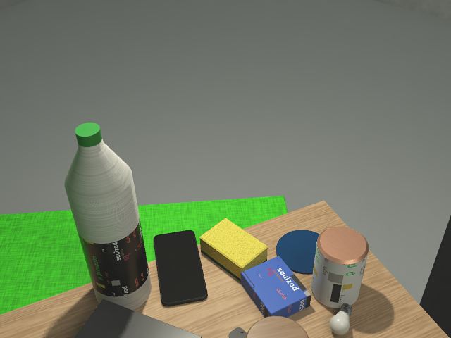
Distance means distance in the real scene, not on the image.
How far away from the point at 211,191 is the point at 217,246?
1.369 m

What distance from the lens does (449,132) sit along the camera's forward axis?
251.8 centimetres

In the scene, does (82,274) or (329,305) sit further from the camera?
(82,274)

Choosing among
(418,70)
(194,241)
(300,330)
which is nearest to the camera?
(300,330)

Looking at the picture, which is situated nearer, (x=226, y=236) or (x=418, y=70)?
(x=226, y=236)

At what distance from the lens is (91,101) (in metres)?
2.803

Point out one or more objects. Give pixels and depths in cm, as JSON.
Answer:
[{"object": "coaster", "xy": [298, 250], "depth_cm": 88.7}, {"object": "sponge", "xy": [232, 248], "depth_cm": 84.9}]

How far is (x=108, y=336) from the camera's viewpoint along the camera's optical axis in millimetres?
728

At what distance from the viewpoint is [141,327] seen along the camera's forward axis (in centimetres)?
73.9

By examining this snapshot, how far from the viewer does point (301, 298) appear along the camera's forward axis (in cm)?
77.9

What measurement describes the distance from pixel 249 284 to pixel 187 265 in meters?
0.116

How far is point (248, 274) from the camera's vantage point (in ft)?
2.682

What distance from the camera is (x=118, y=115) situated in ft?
8.845

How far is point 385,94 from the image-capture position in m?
2.804

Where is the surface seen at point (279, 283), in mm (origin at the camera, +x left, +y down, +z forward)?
(-83, 176, 802)

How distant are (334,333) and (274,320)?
18.7 centimetres

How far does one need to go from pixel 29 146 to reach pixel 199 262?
1882mm

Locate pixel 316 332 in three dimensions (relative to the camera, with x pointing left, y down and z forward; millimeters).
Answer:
(-134, 240, 768)
